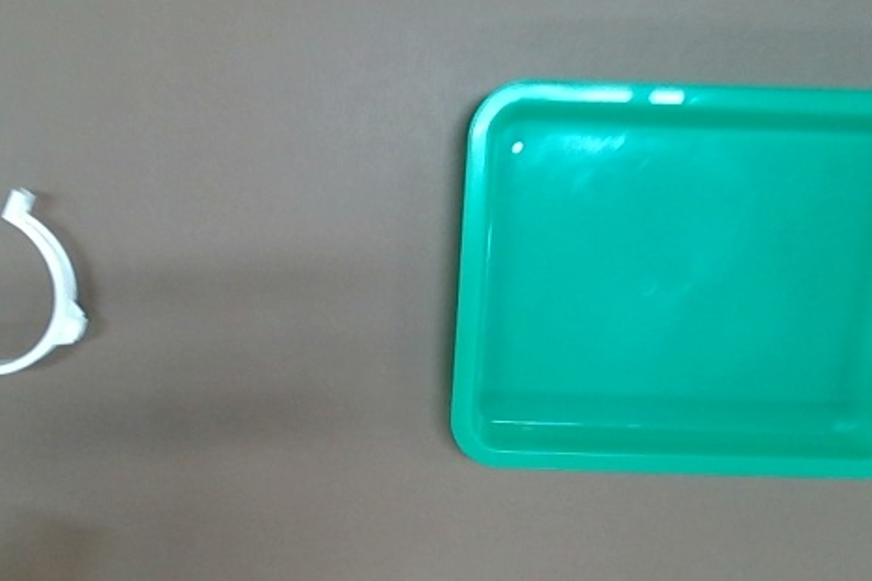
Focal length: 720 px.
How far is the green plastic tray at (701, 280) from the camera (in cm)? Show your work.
Physical span ≈ 26.5 cm
Edges: (693, 472), (706, 85)
Span in the image = √((706 − 693)² + (472 − 85)²) = 387 px
Depth = focal length × physical span / span in the image = 720 × 26.5 / 387 = 49.3 cm
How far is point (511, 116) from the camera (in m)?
0.472
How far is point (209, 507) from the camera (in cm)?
55.7
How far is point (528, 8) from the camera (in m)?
0.470
